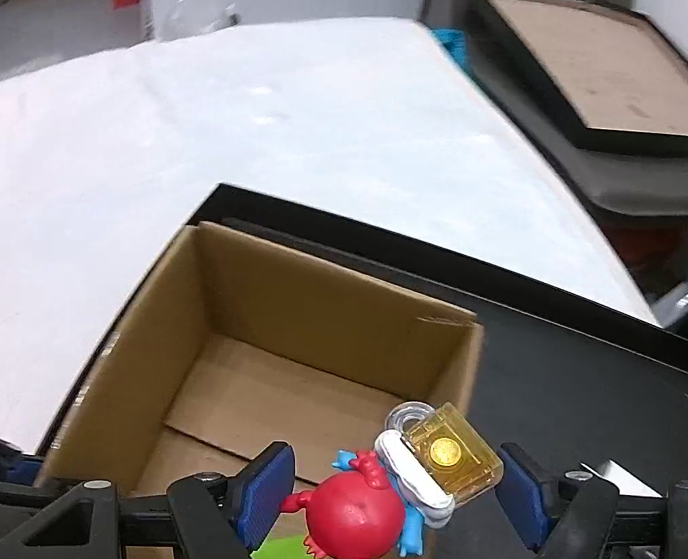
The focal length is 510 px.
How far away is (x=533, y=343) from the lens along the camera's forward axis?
345mm

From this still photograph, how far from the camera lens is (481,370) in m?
0.330

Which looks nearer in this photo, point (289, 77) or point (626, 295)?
point (626, 295)

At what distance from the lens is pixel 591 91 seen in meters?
0.616

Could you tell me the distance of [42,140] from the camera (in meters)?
0.469

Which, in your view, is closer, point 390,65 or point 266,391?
point 266,391

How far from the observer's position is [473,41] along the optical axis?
706 millimetres

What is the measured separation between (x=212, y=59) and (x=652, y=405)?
1.979 ft

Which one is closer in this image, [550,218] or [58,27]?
[550,218]

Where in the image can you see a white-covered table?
[176, 154]

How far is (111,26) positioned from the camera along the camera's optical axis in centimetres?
168.8

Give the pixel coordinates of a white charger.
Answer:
[612, 472]

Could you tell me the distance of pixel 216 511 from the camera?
7.9cm

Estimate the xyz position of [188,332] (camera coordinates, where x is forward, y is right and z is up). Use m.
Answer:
(0.281, -0.089, -0.029)

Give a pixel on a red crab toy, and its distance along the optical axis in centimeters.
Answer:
[356,514], 11.2 centimeters

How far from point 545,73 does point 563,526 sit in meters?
0.619

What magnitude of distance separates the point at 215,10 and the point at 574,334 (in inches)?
56.28

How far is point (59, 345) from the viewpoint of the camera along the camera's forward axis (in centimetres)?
31.7

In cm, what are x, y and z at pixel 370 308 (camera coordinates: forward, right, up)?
(25.0, 1.3, -1.4)

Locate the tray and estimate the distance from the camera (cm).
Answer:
[583,370], 33.3 cm

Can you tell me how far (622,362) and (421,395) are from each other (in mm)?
173
